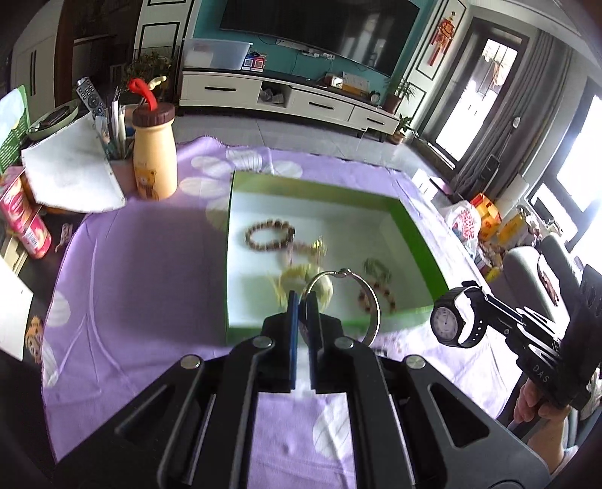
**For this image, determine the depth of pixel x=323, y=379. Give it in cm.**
Seen from the camera, pixel x=323, y=379 lies at a depth of 6.7 cm.

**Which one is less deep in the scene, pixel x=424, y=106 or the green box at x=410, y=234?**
In the depth comparison of pixel x=424, y=106 and the green box at x=410, y=234, the closer one is the green box at x=410, y=234.

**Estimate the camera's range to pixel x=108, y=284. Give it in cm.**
The distance between the lens and pixel x=108, y=284 is 19.7 cm.

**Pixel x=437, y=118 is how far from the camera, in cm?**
Measured from the camera, pixel x=437, y=118 is 233.5 cm away.

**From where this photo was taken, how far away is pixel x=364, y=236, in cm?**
From the look of it, pixel x=364, y=236 is 38.4 cm from the camera.

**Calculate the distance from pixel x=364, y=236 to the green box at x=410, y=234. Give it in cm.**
The direct distance between pixel x=364, y=236 and the green box at x=410, y=234 works out to 8.0 cm.

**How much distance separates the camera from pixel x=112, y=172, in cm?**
In camera coordinates, pixel x=112, y=172 has a depth of 24.1 cm.

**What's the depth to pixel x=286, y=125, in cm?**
Looking through the camera, pixel x=286, y=125 is about 174.4 cm away.

